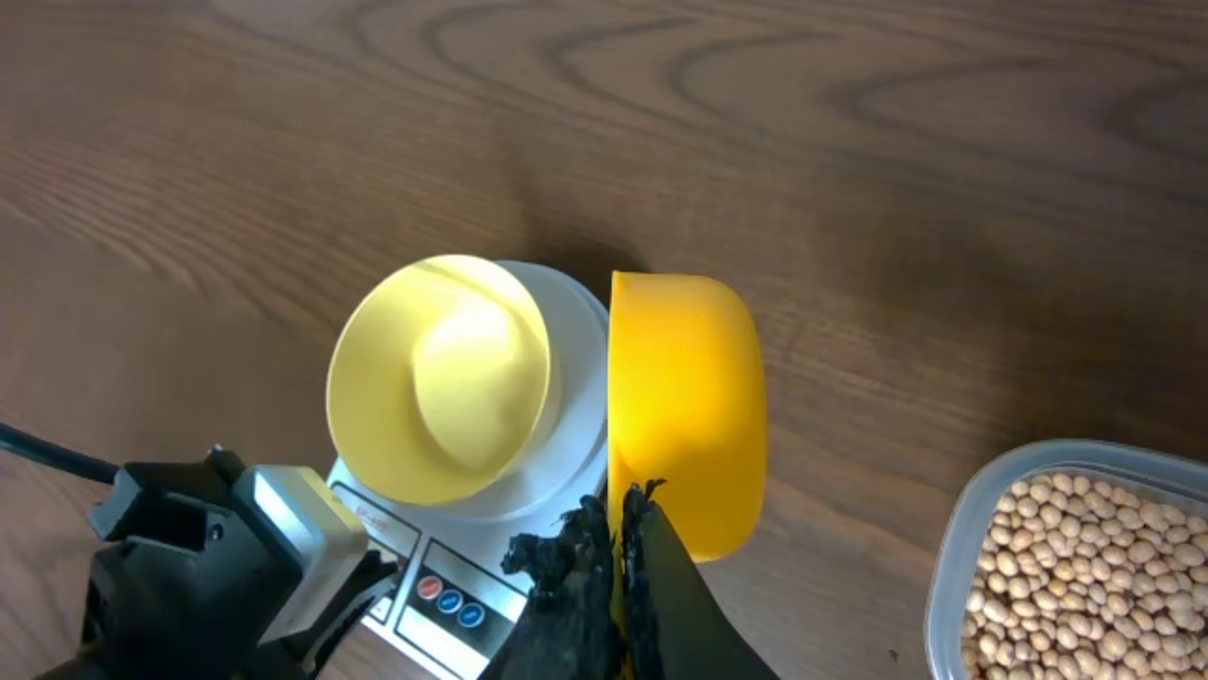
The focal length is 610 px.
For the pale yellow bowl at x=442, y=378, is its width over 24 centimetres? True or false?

False

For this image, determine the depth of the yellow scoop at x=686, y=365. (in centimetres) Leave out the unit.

11.5

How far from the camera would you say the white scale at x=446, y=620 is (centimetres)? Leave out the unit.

32.1

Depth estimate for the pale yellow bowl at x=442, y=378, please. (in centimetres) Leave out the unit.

33.2

